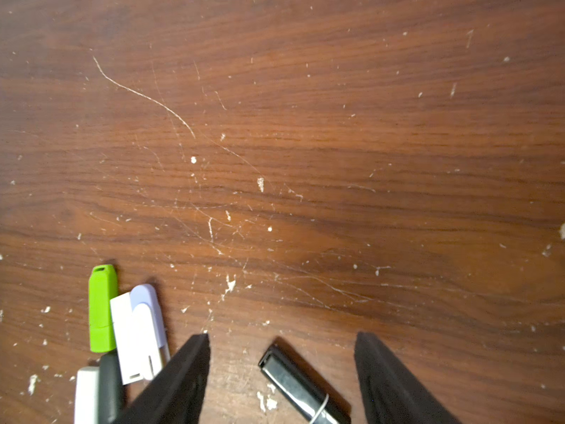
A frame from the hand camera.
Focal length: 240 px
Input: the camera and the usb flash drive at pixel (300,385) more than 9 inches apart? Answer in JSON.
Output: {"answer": false}
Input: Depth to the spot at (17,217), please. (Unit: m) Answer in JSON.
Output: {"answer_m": 0.216}
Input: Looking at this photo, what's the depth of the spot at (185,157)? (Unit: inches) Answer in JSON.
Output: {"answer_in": 7.3}
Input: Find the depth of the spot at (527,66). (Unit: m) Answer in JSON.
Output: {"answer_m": 0.143}
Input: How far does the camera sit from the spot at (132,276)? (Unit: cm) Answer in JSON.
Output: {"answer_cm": 18.0}
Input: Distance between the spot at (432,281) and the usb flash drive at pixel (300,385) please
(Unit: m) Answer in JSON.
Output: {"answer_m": 0.093}
